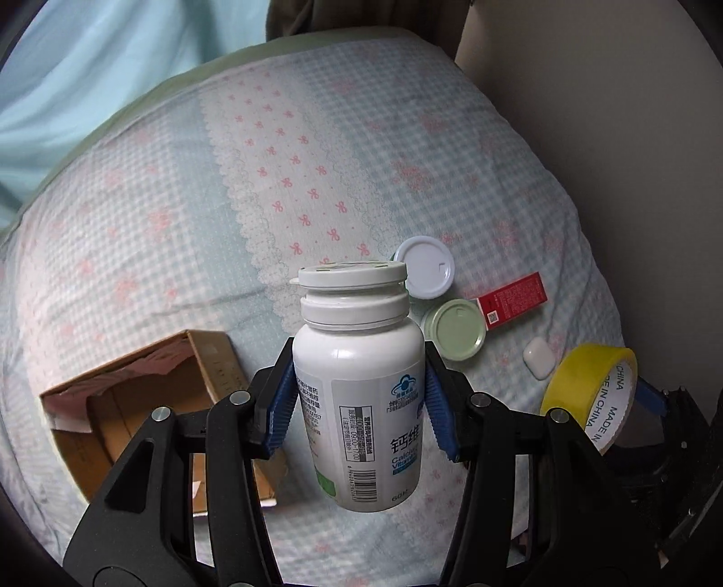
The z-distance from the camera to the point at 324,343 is 0.085 m.
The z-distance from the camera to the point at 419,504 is 0.264 m.
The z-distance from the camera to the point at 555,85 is 0.387 m.
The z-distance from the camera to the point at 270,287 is 0.310 m.
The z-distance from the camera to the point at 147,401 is 0.251 m.
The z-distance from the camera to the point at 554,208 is 0.380 m.
